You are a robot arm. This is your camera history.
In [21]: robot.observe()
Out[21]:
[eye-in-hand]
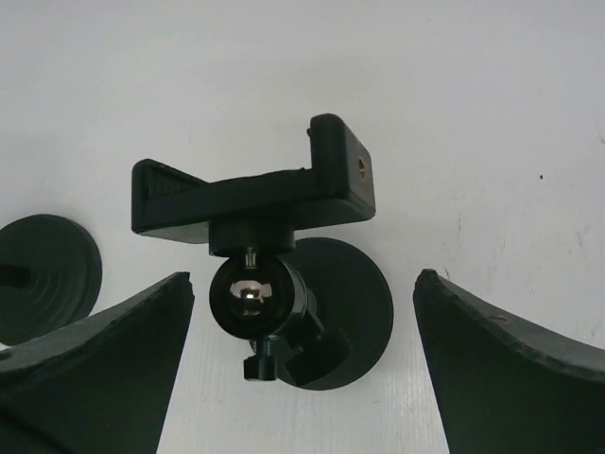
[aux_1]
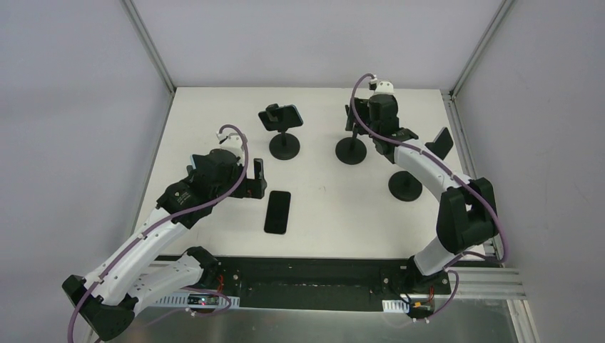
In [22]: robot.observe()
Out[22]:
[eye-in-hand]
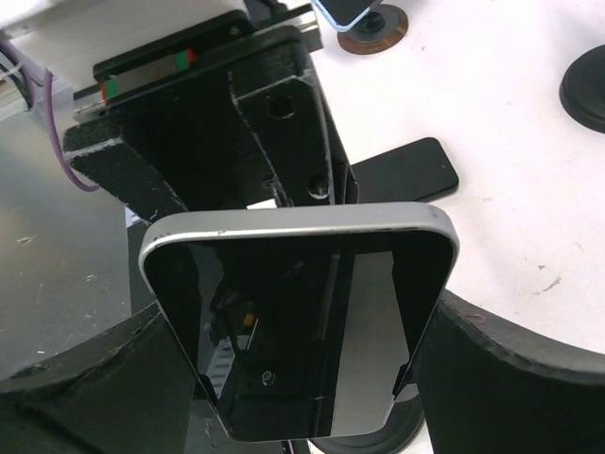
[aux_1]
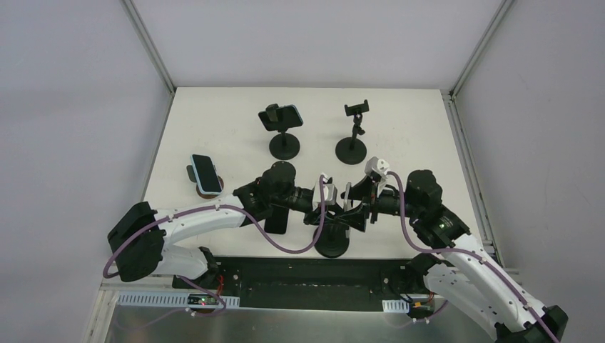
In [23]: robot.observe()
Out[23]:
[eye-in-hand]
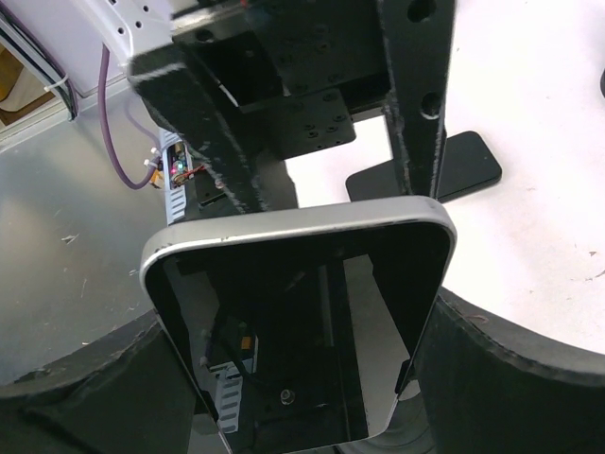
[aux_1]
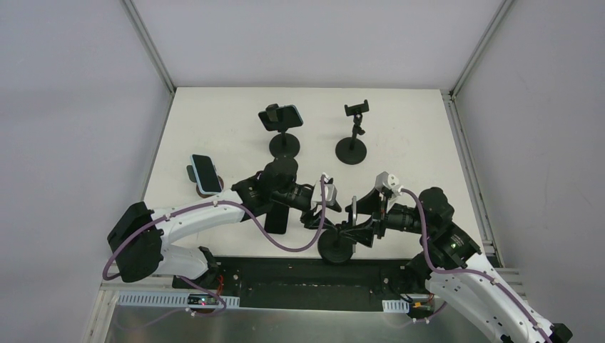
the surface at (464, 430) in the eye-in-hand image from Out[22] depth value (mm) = 90
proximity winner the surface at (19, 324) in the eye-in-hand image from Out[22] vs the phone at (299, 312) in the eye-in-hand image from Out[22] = phone at (299, 312) in the eye-in-hand image from Out[22]
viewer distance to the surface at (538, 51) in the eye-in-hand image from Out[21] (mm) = 346
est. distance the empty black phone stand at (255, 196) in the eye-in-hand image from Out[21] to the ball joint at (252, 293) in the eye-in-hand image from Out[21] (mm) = 31
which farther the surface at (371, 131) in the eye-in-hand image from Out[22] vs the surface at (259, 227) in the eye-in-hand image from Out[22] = surface at (371, 131) in the eye-in-hand image from Out[22]
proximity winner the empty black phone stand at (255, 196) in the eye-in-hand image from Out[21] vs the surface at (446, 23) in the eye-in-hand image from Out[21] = empty black phone stand at (255, 196) in the eye-in-hand image from Out[21]
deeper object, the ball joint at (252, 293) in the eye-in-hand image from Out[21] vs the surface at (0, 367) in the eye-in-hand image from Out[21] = ball joint at (252, 293) in the eye-in-hand image from Out[21]
